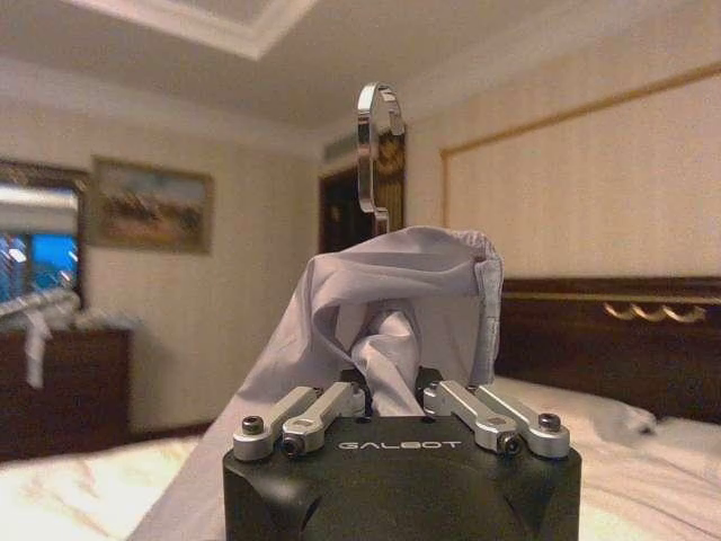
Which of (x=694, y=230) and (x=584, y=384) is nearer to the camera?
(x=694, y=230)

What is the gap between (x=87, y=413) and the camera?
2548mm

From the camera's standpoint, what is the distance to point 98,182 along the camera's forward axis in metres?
3.012

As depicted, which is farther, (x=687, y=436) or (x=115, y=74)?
(x=115, y=74)

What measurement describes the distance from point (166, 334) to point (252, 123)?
5.947 ft

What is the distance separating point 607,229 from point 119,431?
288.1 cm

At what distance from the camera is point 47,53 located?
8.574 ft

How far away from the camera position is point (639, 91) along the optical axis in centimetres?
187.5

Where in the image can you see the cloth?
(383, 303)

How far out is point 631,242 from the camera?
1884 mm

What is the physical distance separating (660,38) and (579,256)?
946 mm

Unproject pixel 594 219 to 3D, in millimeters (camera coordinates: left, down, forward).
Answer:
(-1061, -259, 2014)

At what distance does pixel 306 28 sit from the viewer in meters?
2.362

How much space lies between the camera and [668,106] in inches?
70.25

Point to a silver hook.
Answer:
(365, 149)

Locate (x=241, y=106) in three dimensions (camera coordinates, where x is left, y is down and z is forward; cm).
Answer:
(92.4, -130.3, 339.7)

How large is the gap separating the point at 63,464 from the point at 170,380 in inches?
82.34

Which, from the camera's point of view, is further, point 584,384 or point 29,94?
point 29,94

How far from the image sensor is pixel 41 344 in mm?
2393
